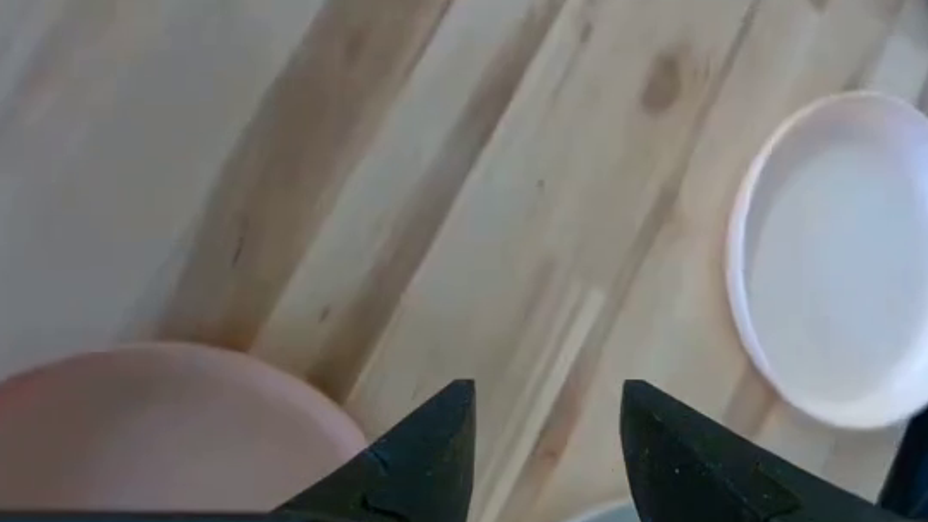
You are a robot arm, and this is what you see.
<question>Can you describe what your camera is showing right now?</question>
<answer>My dark gripper jaws are above a wooden surface with a pinkish plate at the lower left, a paler one on the right, and a bit of a light rim at the bottom edge.</answer>
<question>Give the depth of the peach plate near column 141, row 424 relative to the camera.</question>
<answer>21.3 cm</answer>
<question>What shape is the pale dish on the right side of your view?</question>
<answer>Round, like a shallow oval</answer>
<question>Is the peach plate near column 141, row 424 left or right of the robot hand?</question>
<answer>left</answer>
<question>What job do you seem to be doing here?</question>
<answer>Possibly handling or sorting plates</answer>
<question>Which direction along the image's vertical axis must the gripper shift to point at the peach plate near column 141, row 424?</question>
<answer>down</answer>
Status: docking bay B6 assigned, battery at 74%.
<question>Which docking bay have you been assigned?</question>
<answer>I've been assigned docking bay B6.</answer>
